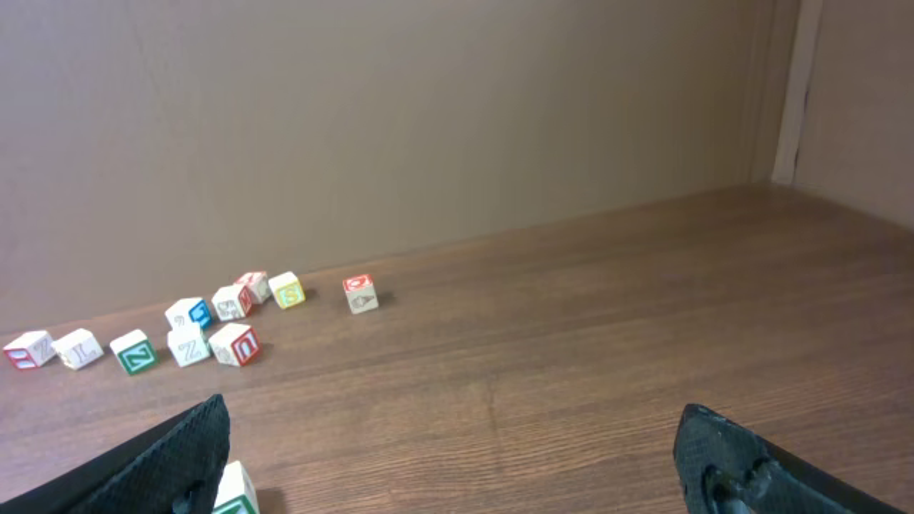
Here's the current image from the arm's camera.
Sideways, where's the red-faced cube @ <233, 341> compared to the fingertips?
Maybe 214 mm left.

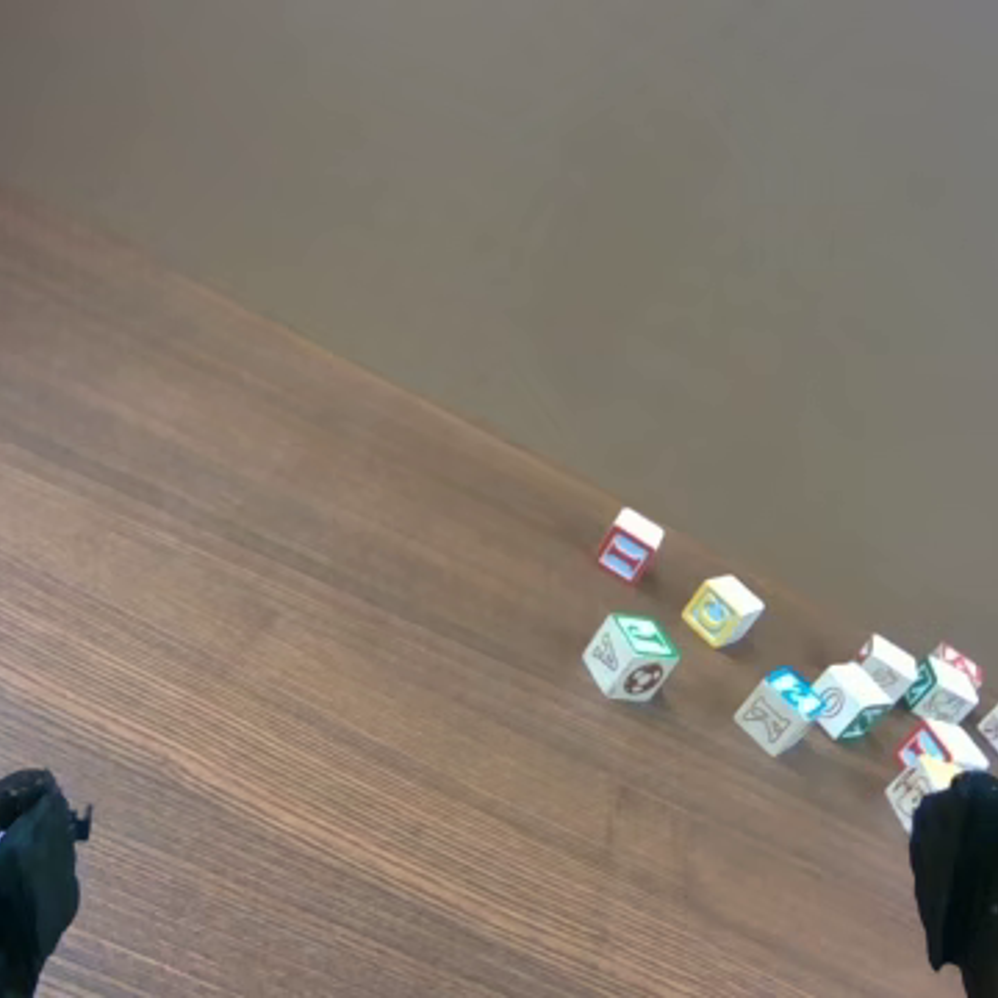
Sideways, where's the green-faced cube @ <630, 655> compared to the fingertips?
Maybe 56 mm right.

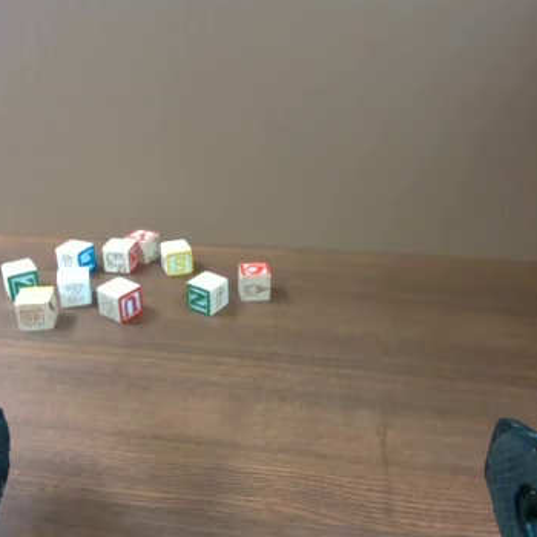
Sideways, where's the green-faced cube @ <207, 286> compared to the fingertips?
Maybe 42 mm left.

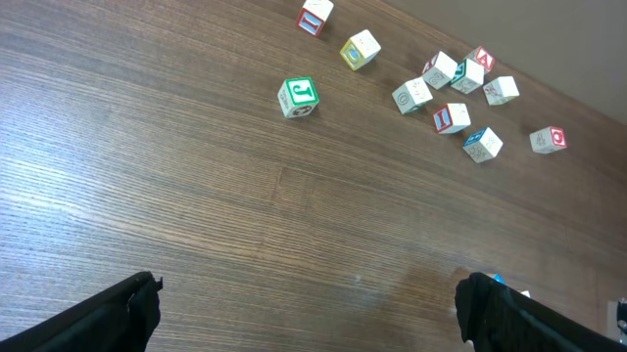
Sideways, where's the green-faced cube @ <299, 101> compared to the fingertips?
Maybe 15 mm left.

